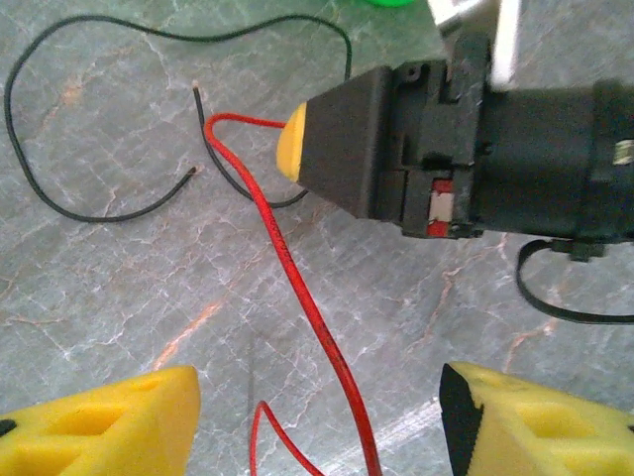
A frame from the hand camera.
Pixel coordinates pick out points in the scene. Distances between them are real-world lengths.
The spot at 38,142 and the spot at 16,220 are 51 millimeters apart.
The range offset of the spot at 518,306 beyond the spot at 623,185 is 150 millimeters.
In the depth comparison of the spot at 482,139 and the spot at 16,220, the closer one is the spot at 482,139.
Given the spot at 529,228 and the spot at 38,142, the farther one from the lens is the spot at 38,142.
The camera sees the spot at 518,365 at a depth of 264 millimeters.
